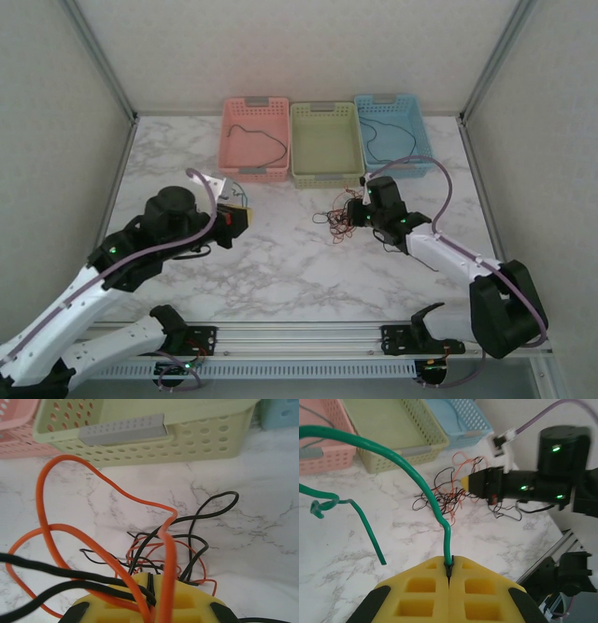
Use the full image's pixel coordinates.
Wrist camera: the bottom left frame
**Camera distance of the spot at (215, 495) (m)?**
The depth is 0.190 m.

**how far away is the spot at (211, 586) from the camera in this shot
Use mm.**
Roughly 169 mm from the viewpoint.

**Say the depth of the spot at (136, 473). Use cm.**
Maybe 23.1 cm.

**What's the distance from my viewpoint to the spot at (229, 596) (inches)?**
Roughly 6.4 in.

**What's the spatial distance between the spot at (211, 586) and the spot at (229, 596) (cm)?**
Approximately 1.7 cm.

